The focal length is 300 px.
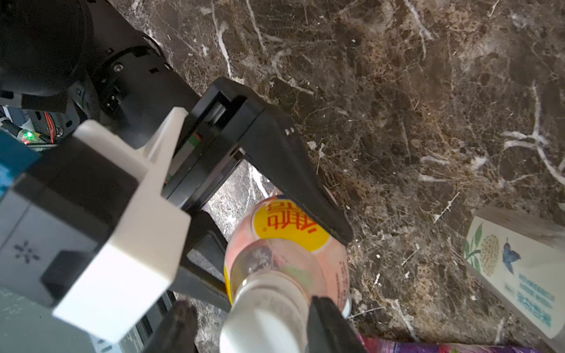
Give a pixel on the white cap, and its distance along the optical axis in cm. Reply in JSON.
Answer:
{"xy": [261, 345], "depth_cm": 10.8}

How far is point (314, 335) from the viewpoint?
9.8 centimetres

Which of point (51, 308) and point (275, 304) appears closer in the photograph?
point (51, 308)

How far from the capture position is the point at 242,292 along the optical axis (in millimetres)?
120

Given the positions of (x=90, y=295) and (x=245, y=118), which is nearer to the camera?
(x=90, y=295)

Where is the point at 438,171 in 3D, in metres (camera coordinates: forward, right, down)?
(0.296, 0.144, -0.007)

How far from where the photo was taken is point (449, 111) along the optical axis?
28.9cm

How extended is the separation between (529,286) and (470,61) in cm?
18.0

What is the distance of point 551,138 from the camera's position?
0.28 meters

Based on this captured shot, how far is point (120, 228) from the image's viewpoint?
0.238ft

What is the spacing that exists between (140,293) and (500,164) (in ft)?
1.03

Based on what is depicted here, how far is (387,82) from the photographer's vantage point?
294 millimetres

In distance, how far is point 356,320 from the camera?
32.2 centimetres

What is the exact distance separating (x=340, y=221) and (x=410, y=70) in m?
0.20

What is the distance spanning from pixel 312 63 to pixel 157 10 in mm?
195

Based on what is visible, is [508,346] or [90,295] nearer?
[90,295]

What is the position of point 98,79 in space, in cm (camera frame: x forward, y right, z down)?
(15.7, -10.6, -5.2)

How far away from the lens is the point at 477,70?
28.2 cm
